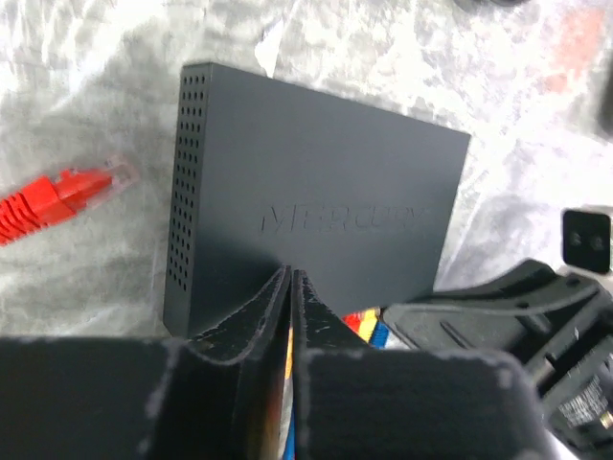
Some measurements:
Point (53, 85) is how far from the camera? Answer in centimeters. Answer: ~10.9cm.
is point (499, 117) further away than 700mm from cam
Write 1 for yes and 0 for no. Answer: 0
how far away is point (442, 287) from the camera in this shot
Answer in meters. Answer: ~0.294m.
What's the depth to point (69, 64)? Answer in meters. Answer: ~0.111m.
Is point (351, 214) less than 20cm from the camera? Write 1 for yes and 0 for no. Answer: 1
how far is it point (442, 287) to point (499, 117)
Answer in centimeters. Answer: ~13.5cm.
